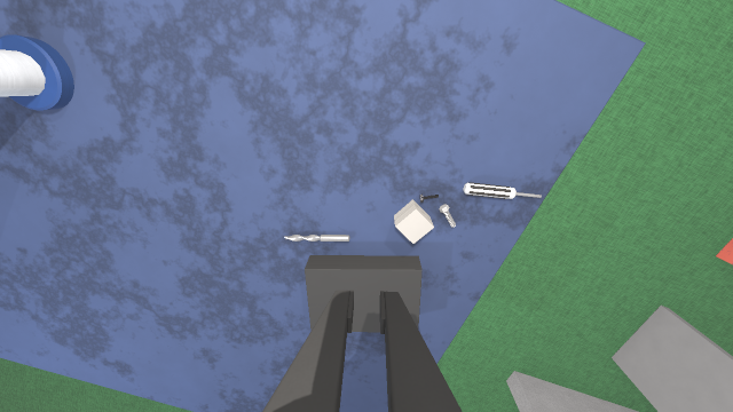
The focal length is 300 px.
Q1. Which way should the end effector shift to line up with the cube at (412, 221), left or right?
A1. right

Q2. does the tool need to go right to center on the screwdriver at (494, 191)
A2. yes

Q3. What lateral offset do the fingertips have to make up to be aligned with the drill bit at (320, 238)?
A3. left 7.9 centimetres

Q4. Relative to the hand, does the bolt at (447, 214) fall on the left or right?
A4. right

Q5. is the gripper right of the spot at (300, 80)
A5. yes

